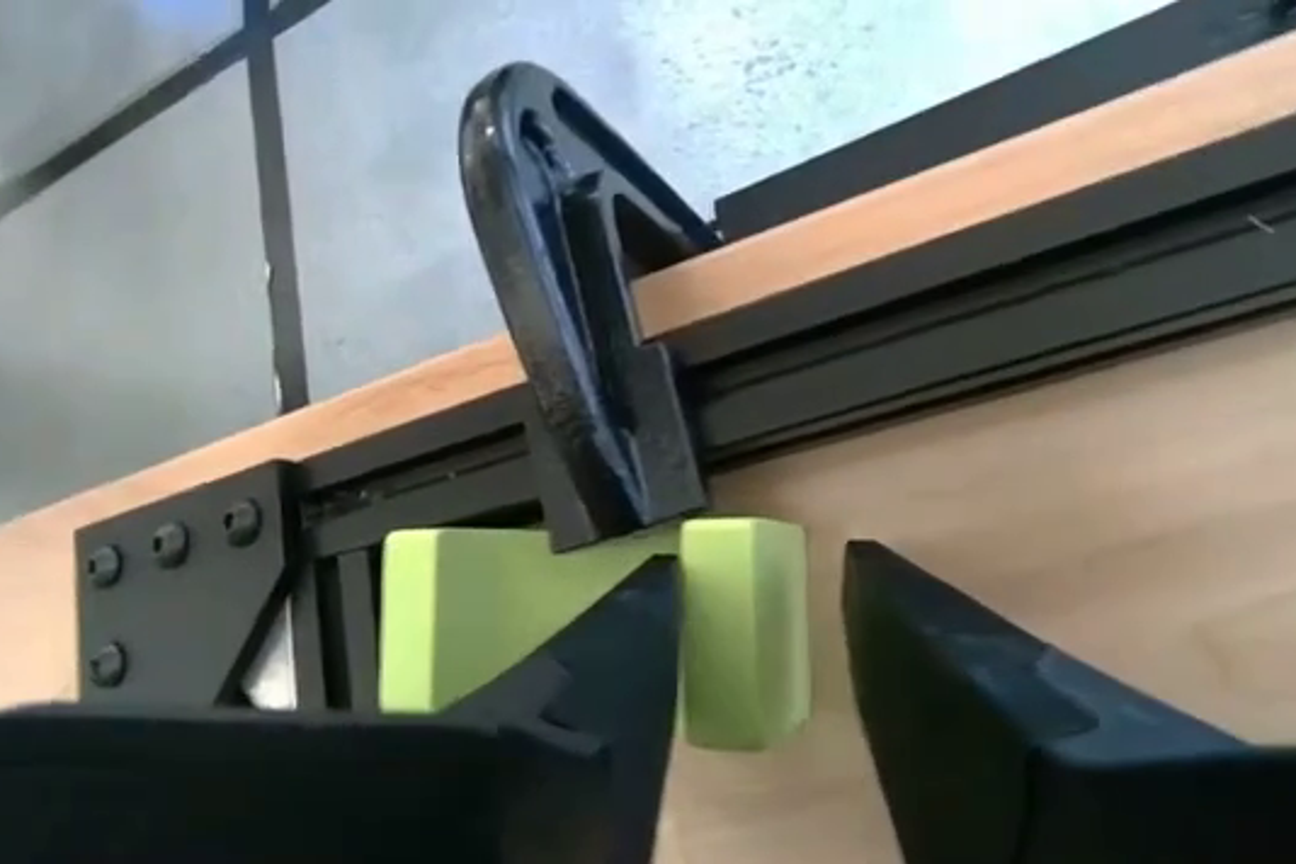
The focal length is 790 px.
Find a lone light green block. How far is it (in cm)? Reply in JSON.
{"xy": [714, 629], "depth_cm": 10.1}
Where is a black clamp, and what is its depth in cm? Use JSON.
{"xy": [569, 319], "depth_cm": 11.2}
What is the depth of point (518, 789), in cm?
3.7
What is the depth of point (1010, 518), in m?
0.121
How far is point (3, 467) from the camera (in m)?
1.792
